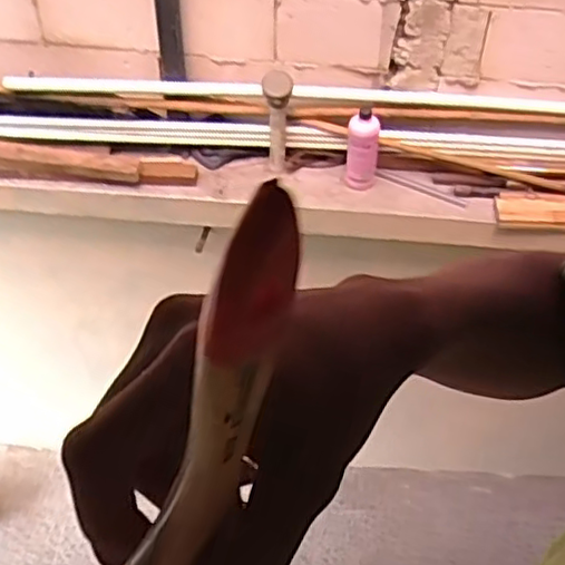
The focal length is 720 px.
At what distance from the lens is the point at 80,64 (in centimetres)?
189.7

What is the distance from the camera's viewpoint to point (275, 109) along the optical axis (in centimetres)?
182.5

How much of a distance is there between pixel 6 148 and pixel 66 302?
610 mm

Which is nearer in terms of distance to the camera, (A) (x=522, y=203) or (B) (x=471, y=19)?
(B) (x=471, y=19)

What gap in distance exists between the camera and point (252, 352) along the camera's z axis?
0.202 m

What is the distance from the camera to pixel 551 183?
1.897 meters

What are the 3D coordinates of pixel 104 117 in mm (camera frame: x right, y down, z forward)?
(-473, -440, 1941)

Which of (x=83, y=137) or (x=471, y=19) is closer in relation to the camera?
(x=471, y=19)

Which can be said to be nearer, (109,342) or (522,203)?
(522,203)

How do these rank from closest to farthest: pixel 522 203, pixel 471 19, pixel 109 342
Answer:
pixel 471 19 → pixel 522 203 → pixel 109 342

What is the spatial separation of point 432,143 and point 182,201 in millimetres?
686

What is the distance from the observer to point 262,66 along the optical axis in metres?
1.825

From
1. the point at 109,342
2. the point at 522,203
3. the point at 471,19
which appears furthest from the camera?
the point at 109,342

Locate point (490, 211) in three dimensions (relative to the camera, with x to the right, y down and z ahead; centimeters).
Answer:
(55.2, -18.8, 187.9)

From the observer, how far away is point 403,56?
1770 mm

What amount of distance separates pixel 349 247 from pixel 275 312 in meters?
1.836

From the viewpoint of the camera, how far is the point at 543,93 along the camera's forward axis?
5.821ft

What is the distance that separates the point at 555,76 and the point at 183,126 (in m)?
0.981

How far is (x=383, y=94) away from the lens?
71.53 inches

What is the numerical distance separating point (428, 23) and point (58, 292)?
55.06 inches

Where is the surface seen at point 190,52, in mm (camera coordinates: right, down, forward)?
(-234, -581, 1817)

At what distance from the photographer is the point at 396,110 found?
184.8cm

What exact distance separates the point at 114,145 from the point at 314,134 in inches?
21.86
